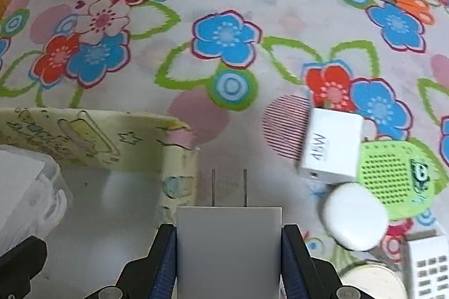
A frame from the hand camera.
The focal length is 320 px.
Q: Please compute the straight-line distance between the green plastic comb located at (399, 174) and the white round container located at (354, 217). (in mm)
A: around 73 mm
